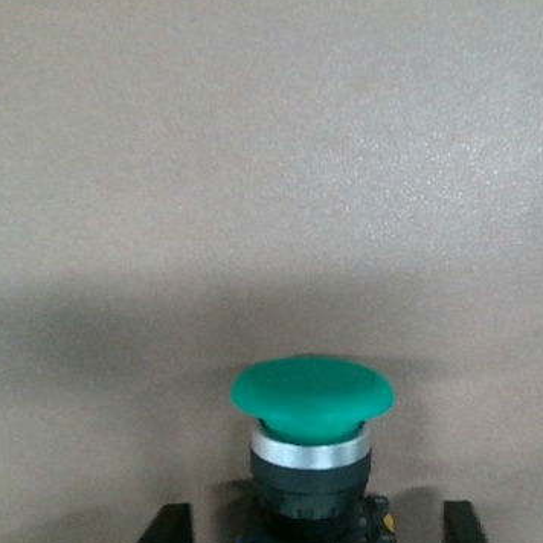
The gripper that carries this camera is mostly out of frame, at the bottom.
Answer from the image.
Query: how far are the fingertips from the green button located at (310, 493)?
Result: 3.8 cm.
